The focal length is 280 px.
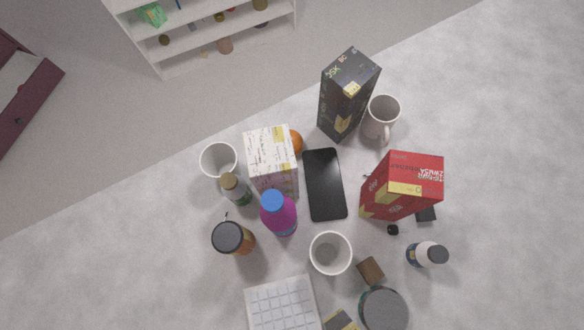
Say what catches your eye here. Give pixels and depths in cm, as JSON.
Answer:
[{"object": "bottle", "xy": [236, 189], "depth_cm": 50.2}, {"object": "can", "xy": [233, 238], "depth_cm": 45.3}]

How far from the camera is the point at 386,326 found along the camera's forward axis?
0.493m

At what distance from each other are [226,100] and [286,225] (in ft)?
3.595

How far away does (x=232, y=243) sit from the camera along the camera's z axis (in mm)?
451

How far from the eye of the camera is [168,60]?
1488 mm

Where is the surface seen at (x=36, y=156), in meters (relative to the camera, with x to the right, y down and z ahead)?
(-1.211, -0.041, 1.346)

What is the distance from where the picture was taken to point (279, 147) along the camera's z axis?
0.419 metres

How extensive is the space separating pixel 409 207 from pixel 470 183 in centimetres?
24.9

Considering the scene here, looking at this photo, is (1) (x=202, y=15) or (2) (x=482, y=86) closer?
(2) (x=482, y=86)

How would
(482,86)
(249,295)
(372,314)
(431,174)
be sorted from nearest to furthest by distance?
(431,174), (372,314), (249,295), (482,86)

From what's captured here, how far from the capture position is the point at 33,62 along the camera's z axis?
148.7 centimetres

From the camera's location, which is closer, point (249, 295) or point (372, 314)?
point (372, 314)

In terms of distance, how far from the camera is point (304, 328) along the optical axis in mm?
512

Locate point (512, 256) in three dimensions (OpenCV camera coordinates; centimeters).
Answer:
(43.0, 17.9, 55.4)

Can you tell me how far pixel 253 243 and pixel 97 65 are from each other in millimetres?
1514

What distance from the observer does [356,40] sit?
149.6 centimetres

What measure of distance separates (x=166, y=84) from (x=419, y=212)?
4.451 feet

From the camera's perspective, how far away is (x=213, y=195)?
0.616 metres
